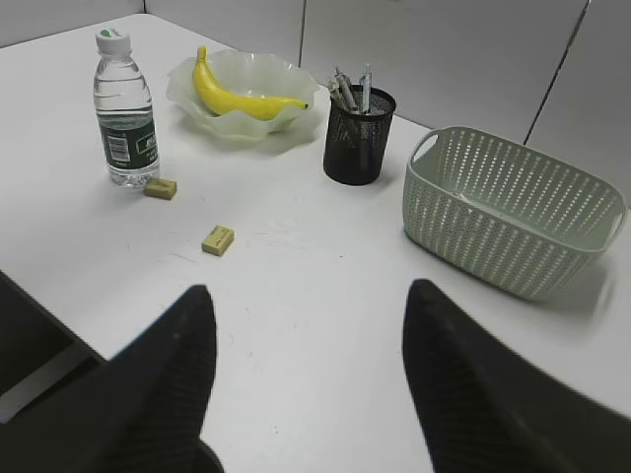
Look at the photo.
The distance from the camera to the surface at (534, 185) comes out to 0.567 m.
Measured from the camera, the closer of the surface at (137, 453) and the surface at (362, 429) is the surface at (137, 453).
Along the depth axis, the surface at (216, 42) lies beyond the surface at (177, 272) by 0.454 m.
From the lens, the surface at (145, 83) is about 0.519 m away.
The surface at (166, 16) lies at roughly 0.993 m from the camera.
